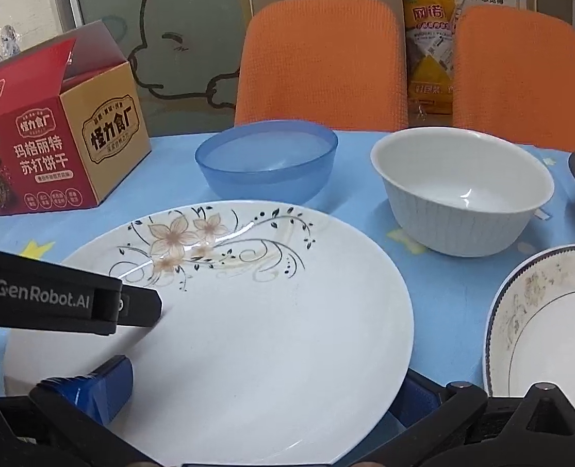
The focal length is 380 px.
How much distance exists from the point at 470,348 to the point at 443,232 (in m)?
0.065

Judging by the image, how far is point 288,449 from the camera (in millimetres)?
112

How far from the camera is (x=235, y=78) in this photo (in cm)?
139.6

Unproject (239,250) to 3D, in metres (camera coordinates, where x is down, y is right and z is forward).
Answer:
(0.009, -0.025, 0.201)

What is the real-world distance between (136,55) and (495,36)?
4.369 feet

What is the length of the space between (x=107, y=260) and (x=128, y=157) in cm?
20.5

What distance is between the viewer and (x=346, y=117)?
0.785 m

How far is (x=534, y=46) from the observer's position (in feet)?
2.123

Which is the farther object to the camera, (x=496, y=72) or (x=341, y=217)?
(x=496, y=72)

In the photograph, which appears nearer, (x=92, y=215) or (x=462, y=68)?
(x=92, y=215)

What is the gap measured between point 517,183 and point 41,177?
0.398 meters

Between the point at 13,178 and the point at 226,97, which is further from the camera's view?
the point at 226,97

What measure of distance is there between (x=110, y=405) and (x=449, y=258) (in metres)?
0.199

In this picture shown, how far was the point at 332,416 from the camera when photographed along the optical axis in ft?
0.388

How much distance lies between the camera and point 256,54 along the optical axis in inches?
31.52

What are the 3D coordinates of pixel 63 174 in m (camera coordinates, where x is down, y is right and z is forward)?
(-0.058, -0.203, 0.307)

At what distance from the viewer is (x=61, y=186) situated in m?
0.314

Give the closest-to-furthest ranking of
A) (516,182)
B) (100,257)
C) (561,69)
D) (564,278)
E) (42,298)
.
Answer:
(42,298) < (564,278) < (100,257) < (516,182) < (561,69)

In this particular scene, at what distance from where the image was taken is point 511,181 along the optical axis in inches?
9.21

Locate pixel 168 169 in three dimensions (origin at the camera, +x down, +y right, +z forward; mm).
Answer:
(-66, -119, 371)

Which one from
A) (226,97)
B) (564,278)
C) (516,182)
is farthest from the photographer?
(226,97)

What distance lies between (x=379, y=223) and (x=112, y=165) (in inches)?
10.15

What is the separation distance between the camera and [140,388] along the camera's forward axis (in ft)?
0.452
